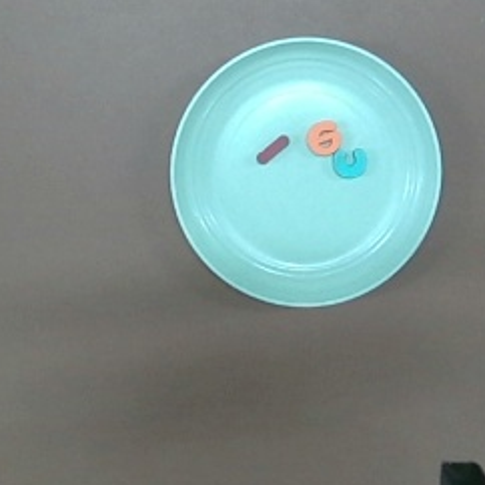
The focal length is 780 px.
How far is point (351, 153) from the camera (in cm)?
58.1
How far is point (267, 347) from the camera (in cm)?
60.5
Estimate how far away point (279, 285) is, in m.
0.584
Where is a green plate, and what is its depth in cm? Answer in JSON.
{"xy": [299, 227], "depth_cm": 58.7}
